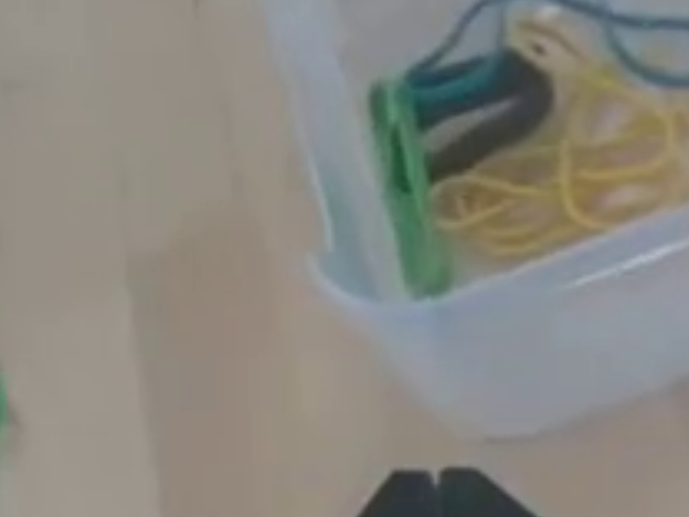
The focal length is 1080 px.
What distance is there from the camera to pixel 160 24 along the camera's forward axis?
427 millimetres

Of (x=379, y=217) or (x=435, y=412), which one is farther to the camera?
(x=379, y=217)

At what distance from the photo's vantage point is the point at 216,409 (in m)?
0.314

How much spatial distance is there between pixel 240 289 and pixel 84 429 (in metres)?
0.064

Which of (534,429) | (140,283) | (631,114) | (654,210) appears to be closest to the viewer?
(534,429)

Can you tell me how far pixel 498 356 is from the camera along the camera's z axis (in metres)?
0.243

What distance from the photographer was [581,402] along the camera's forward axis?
0.888 ft

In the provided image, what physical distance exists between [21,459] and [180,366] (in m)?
0.057

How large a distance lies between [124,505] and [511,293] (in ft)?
0.469

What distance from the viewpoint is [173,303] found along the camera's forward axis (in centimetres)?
34.3

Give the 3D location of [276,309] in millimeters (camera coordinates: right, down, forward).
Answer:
(-21, 16, 329)

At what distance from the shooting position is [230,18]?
0.416 meters

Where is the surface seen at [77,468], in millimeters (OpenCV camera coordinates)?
(-80, 63, 317)

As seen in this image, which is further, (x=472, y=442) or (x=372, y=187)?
(x=372, y=187)

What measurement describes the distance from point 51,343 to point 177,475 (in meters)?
0.074

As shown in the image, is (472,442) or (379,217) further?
(379,217)

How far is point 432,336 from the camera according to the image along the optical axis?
23.2 cm

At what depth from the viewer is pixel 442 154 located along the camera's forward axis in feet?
1.050

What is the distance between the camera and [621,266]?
222mm

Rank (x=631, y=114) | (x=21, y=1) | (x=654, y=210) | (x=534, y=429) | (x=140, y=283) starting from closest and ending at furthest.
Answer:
(x=534, y=429) → (x=654, y=210) → (x=631, y=114) → (x=140, y=283) → (x=21, y=1)

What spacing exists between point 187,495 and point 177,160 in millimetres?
129

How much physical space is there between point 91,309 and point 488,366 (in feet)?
0.517

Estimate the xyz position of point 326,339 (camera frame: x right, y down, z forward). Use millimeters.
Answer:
(-5, 24, 316)
